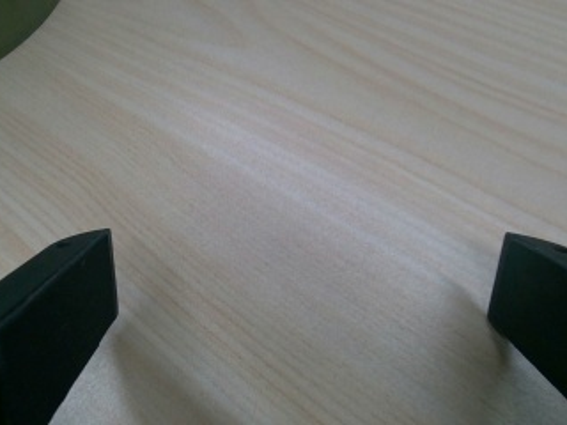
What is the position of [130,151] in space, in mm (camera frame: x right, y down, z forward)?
(-51, -21, 126)

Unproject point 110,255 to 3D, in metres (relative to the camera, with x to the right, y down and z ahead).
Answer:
(-0.037, 0.009, 0.080)

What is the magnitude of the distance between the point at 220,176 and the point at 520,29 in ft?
0.43

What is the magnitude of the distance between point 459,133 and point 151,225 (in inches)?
4.09

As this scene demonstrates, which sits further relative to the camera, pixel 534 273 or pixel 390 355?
pixel 390 355

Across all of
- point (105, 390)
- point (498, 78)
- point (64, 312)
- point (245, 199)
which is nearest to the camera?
point (64, 312)

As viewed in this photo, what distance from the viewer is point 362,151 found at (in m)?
0.13

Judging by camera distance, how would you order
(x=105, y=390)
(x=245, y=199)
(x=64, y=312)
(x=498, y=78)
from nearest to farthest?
(x=64, y=312) → (x=105, y=390) → (x=245, y=199) → (x=498, y=78)

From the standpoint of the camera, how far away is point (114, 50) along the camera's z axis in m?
0.15

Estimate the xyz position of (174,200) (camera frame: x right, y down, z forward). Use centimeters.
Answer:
(-3.4, -0.4, 11.8)

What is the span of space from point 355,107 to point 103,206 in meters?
0.09

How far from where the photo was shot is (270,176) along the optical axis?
4.80 inches

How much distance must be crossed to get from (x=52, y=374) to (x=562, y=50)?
189 mm

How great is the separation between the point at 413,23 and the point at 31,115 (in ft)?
0.49

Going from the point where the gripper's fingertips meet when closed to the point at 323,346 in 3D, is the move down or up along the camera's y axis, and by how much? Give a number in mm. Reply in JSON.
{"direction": "down", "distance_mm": 28}

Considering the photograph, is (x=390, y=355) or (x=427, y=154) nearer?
(x=390, y=355)

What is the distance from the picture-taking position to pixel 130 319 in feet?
0.33

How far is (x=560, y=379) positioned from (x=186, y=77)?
0.14 meters

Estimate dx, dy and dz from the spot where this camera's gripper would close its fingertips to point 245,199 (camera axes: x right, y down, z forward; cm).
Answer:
(-1.5, -1.1, 0.5)

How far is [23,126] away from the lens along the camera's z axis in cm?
13.1

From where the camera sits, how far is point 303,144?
0.13 metres

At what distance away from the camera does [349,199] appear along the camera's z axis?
0.12 meters

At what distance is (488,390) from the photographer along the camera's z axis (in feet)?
0.31

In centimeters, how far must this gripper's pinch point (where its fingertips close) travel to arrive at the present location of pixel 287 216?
0.6

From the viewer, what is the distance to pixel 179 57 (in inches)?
5.79

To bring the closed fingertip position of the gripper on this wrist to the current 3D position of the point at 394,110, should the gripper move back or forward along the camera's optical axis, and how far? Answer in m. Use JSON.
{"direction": "forward", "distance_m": 0.022}

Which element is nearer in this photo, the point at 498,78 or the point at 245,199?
the point at 245,199
